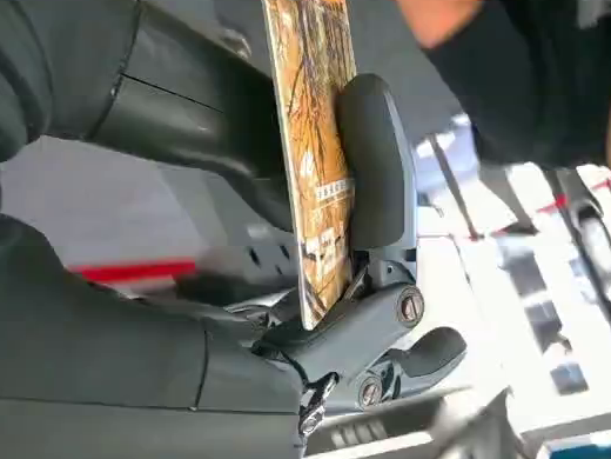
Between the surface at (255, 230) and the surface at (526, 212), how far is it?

250 centimetres

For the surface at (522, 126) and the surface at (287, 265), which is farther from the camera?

the surface at (287, 265)

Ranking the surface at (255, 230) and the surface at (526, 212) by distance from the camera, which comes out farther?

the surface at (526, 212)

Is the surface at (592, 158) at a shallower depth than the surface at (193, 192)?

yes

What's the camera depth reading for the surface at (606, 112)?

70 centimetres

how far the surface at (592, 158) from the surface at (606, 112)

8 centimetres

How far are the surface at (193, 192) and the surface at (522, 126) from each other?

81 centimetres

